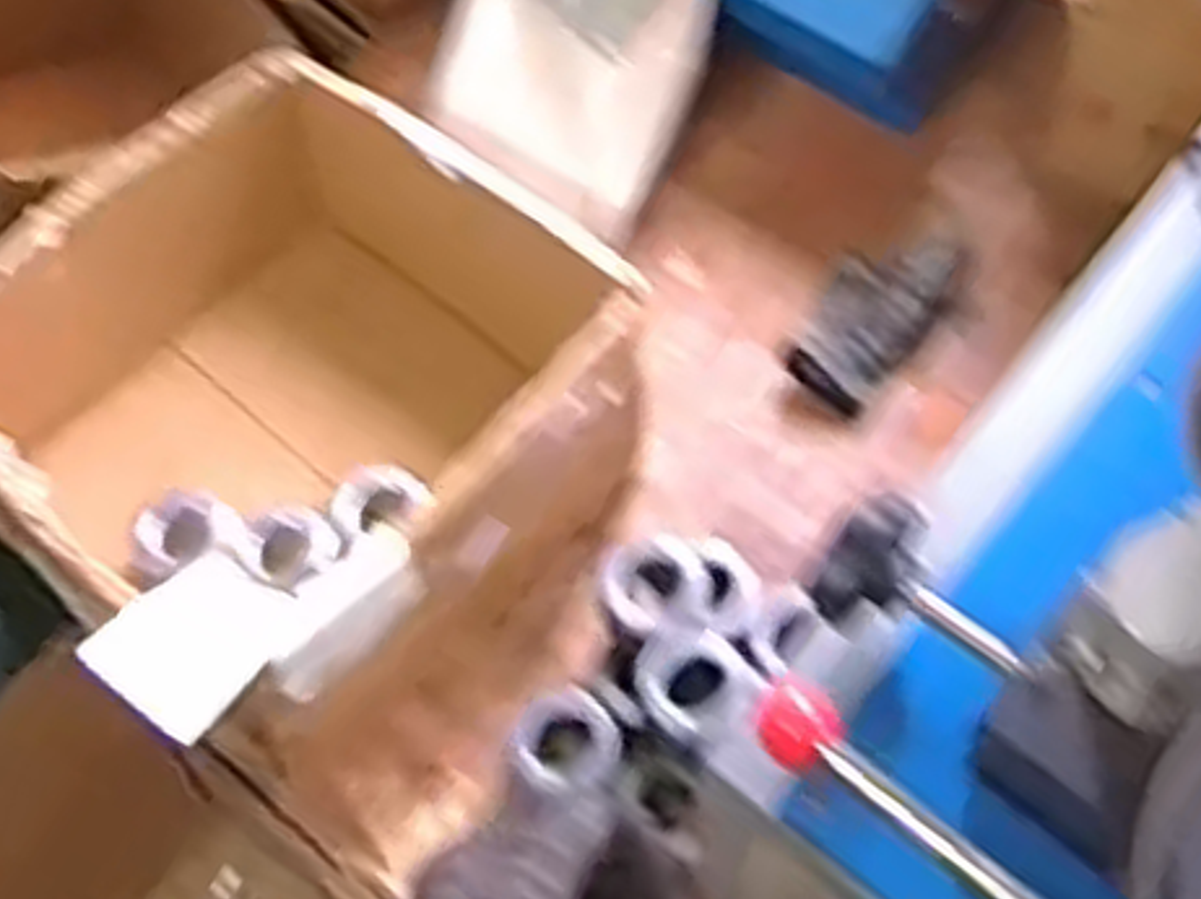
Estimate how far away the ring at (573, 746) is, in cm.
95.2
